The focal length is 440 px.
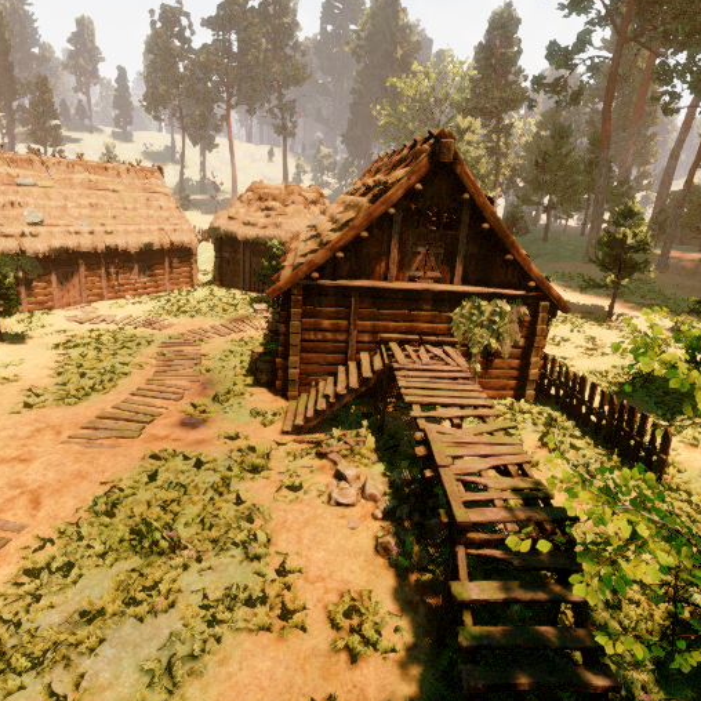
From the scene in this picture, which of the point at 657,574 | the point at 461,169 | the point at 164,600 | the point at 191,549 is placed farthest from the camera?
the point at 461,169

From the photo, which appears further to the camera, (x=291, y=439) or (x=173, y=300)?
(x=173, y=300)

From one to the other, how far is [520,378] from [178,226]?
2414 cm

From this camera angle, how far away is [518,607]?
21.3 feet

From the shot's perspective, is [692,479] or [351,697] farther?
[692,479]

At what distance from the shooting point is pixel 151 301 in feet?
82.6

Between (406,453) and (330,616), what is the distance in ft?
14.5

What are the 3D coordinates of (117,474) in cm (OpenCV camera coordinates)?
(-472, 247, 946)

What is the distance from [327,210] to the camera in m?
21.1

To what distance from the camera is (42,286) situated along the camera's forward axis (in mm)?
23624

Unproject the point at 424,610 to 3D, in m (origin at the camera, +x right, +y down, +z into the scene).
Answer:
(1.11, 3.80, 6.77)

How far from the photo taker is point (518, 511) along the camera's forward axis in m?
6.09

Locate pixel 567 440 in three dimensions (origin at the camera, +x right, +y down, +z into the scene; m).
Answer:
(5.83, 2.37, 11.76)

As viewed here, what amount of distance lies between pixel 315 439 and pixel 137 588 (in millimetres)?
5099

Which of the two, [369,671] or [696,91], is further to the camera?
[696,91]

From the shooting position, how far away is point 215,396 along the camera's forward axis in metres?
13.6

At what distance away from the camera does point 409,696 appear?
19.2ft

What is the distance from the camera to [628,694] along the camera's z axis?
5.57 metres

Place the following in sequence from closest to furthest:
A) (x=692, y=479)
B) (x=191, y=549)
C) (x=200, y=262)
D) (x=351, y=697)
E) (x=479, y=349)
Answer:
(x=351, y=697), (x=191, y=549), (x=692, y=479), (x=479, y=349), (x=200, y=262)

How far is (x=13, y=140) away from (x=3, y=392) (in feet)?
262

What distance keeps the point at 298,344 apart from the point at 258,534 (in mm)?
6291

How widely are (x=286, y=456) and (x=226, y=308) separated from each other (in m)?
14.4

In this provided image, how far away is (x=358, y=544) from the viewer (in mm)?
7869
